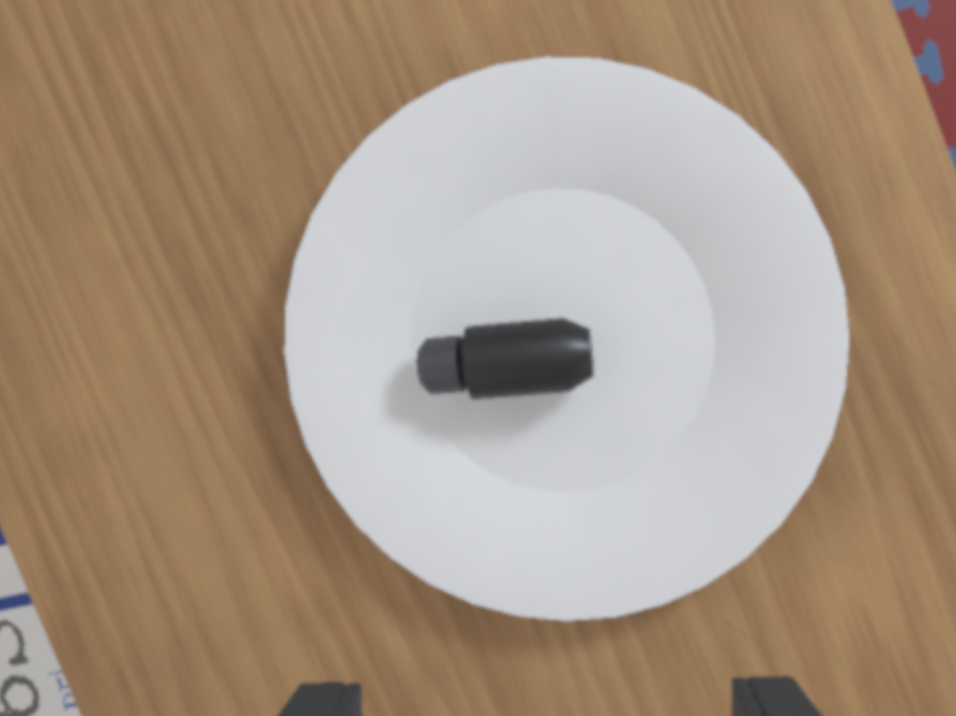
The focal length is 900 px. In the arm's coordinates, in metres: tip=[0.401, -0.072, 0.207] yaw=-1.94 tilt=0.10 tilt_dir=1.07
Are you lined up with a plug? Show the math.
Plug: pixel (508, 360)
Going straight down, the gripper lands at: (581, 520)
Gap right in the image ≈ -0.018 m
Gap up in the image ≈ 0.049 m
Image right, in the arm's axes = (cos(yaw), sin(yaw)) = (cos(-1.94), sin(-1.94)) = (-0.361, -0.933)
Image up, in the arm's axes = (-sin(yaw), cos(yaw)) = (0.933, -0.361)
Move = gap right × image right + gap up × image up = -0.018 × (-0.361, -0.933) + 0.049 × (0.933, -0.361) = (0.052, -0.001) m
Goal = tip + move = (0.401, -0.072) + (0.052, -0.001) = (0.453, -0.073) m
Distance to move = √(0.052² + (-0.001)²) = 0.052 m
Lined up (within 0.02 m)? 0.052 ≥ 0.02, so no
